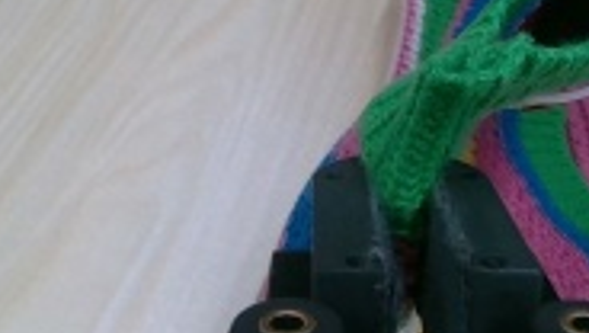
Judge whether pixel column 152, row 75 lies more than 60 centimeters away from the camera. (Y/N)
N

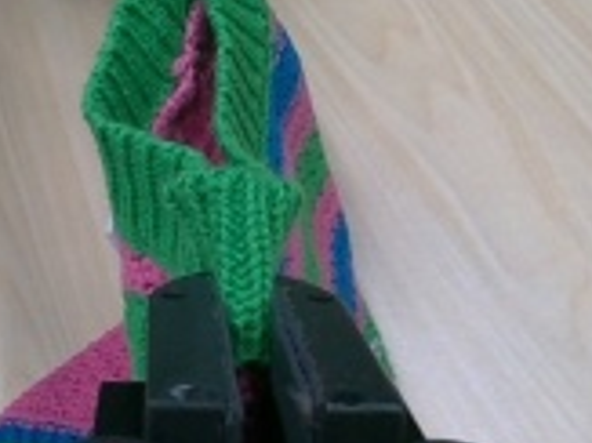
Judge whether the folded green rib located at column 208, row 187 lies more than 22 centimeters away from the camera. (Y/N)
N

